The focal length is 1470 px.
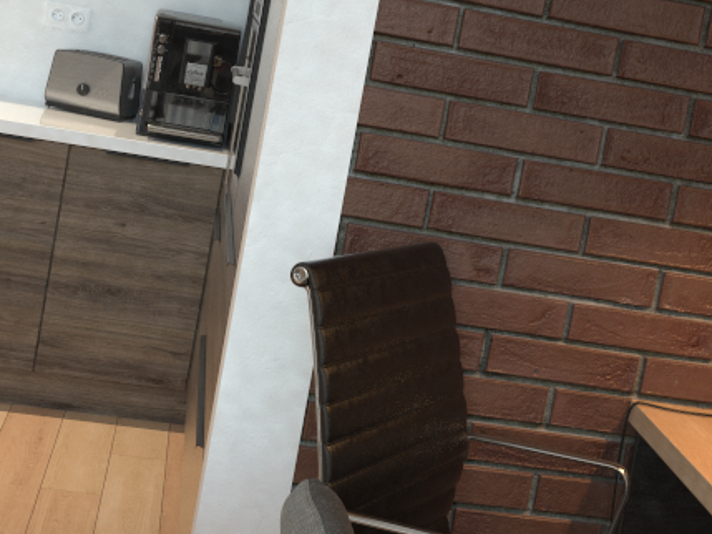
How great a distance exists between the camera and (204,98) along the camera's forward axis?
4.51 metres

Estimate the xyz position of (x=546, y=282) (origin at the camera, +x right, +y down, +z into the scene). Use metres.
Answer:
(0.35, 0.03, 2.71)

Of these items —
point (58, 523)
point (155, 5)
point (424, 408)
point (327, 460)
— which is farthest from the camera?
point (155, 5)

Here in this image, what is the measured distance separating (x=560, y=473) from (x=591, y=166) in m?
0.59

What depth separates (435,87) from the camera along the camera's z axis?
262 centimetres

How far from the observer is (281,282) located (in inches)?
105

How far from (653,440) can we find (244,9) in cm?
273

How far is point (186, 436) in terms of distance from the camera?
3.95 m

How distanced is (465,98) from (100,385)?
226cm

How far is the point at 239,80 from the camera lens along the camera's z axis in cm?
386

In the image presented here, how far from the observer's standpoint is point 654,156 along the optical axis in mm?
2678

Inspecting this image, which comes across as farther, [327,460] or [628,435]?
[628,435]

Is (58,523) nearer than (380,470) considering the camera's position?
No

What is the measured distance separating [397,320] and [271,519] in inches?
20.7

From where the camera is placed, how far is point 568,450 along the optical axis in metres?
2.78

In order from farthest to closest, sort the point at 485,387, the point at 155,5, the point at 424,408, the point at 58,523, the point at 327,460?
the point at 155,5 > the point at 58,523 > the point at 485,387 > the point at 424,408 > the point at 327,460

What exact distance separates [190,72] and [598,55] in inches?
80.7

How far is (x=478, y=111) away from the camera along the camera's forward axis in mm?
2630

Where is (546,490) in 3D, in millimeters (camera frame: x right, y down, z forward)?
(360, 418, 2790)

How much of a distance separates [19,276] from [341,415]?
2.39 m

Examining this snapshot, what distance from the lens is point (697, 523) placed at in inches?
111

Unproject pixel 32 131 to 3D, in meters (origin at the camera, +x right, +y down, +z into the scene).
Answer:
(-0.93, -0.40, 4.34)

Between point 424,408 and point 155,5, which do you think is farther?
point 155,5
